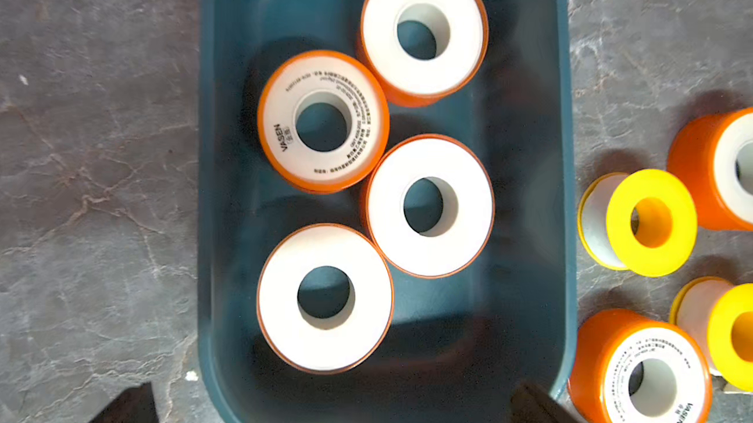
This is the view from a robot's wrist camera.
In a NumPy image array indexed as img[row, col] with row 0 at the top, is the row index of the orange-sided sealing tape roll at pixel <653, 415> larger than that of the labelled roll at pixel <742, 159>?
yes
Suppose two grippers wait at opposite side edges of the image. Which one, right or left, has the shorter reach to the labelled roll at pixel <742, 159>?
right
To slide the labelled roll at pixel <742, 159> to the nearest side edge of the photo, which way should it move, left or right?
right
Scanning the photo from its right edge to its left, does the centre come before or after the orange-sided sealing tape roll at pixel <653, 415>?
after
